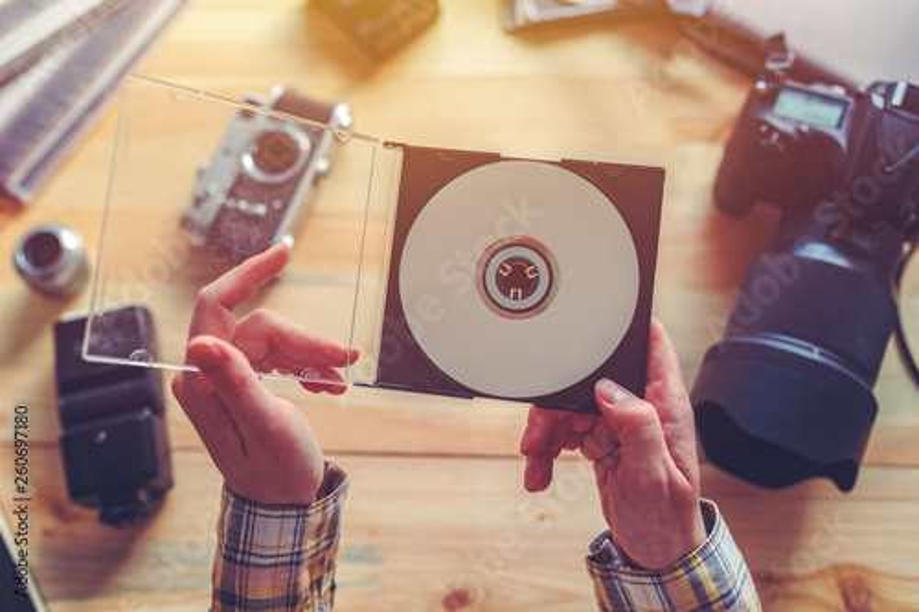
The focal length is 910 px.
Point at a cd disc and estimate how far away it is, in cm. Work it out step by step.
Pixel: (519, 278)
Edge pixels: (407, 318), (631, 239)
Span in pixels = √((631 − 407)² + (318 − 239)²) = 238 px
True span ≈ 11.1 cm
Distance from the camera = focal length × true span / span in pixels = 910 × 11.1 / 238 = 42.4 cm
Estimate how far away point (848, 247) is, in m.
0.468
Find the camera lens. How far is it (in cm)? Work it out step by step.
Pixel: (798, 366)
Edge pixels: (754, 482), (877, 230)
Span in pixels = √((877 − 754)² + (482 − 230)²) = 280 px
True span ≈ 13.9 cm
Distance from the camera = focal length × true span / span in pixels = 910 × 13.9 / 280 = 45.2 cm
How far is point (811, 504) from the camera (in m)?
0.497
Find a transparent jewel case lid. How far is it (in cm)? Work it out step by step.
Pixel: (234, 215)
Edge pixels: (105, 215), (388, 226)
Span in pixels = √((388 − 105)² + (226 − 215)²) = 283 px
True span ≈ 16.0 cm
Distance from the camera = focal length × true span / span in pixels = 910 × 16.0 / 283 = 51.4 cm
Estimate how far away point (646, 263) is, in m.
0.416
